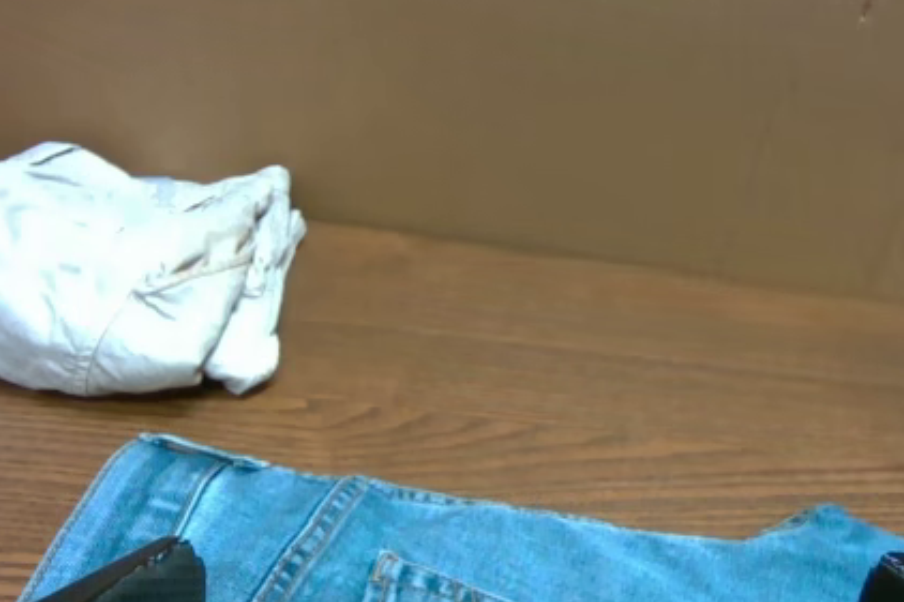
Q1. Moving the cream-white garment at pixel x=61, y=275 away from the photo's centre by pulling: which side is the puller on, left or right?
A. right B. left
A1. B

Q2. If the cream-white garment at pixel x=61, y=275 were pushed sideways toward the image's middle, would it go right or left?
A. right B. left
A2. A

